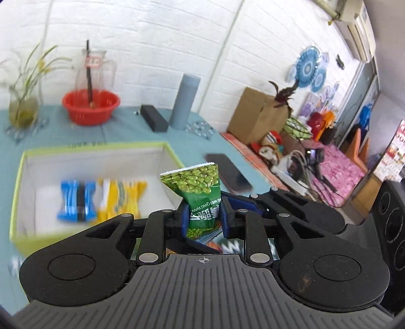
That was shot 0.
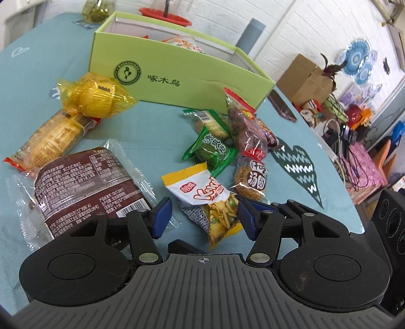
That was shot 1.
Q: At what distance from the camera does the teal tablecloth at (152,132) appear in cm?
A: Approx. 22.2 centimeters.
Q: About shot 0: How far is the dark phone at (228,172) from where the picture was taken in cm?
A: Approx. 50.9 centimeters.
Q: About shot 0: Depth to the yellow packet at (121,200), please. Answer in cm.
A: Approx. 27.9 centimeters.
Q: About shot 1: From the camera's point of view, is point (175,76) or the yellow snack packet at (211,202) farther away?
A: Point (175,76).
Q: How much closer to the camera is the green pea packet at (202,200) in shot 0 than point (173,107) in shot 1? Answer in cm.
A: 13.8 centimeters.
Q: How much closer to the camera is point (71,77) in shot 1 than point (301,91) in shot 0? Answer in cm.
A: 93.0 centimeters.
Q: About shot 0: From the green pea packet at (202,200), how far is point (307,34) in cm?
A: Approx. 118.9 centimeters.
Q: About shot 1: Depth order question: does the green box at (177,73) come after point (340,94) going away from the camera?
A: Nope.
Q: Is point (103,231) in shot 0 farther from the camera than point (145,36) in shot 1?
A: Nope.
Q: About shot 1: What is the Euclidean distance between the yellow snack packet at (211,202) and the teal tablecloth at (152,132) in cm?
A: Approx. 12.3 centimeters.
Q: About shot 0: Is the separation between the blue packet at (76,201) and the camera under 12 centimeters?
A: Nope.
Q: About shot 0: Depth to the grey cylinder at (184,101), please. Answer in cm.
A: Approx. 58.4 centimeters.
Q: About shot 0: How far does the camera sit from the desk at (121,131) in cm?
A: Approx. 50.0 centimeters.
